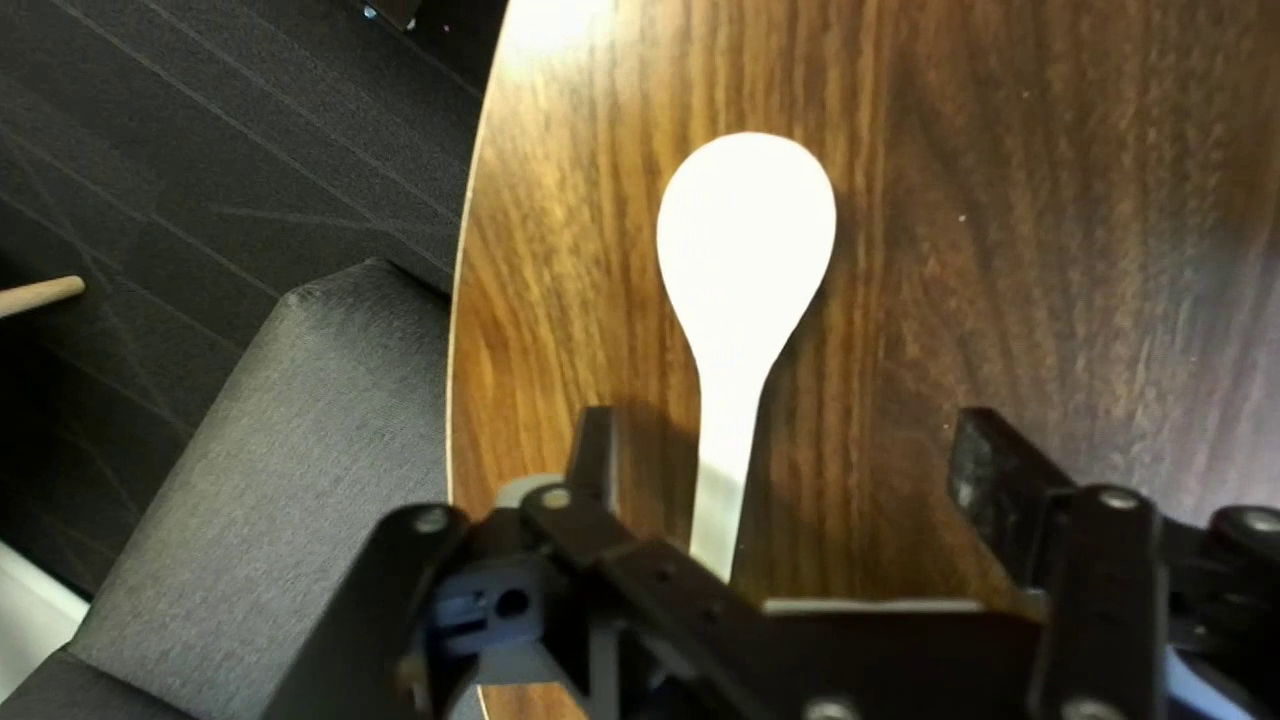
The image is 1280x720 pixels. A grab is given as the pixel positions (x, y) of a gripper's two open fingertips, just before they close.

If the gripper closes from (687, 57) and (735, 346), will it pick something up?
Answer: No

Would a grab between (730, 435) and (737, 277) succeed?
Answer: No

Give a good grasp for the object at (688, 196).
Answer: [[650, 359], [817, 358]]

